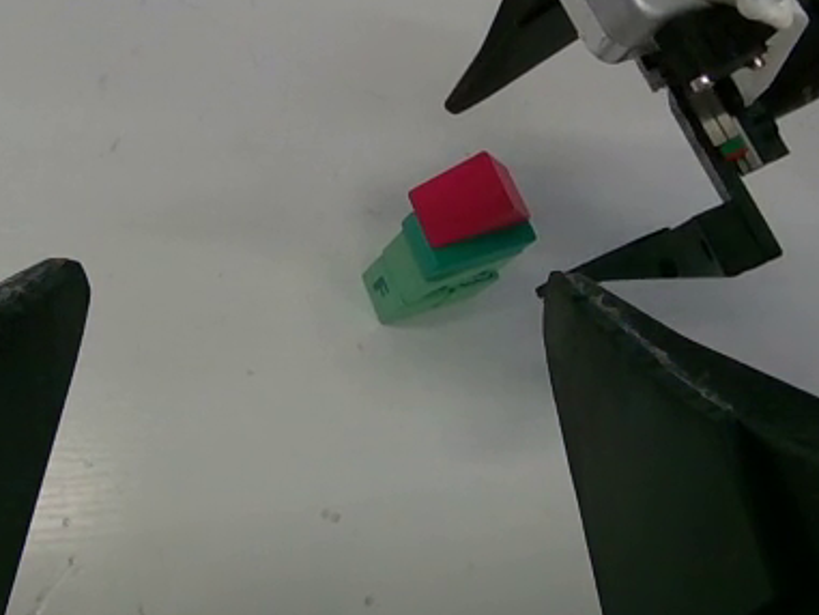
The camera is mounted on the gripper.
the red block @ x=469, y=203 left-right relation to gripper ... right
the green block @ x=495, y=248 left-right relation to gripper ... right
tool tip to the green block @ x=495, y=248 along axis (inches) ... 5.8
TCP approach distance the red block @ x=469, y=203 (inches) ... 6.0
